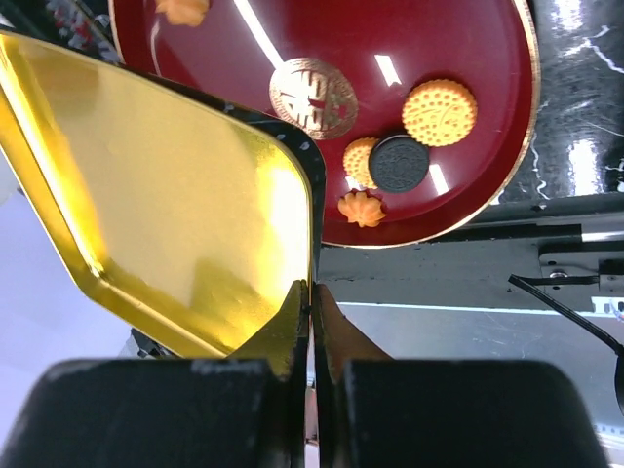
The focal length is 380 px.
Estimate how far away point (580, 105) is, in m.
0.232
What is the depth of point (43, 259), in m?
0.732
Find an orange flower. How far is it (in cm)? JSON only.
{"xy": [361, 209], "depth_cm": 35.6}
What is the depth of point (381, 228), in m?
0.372
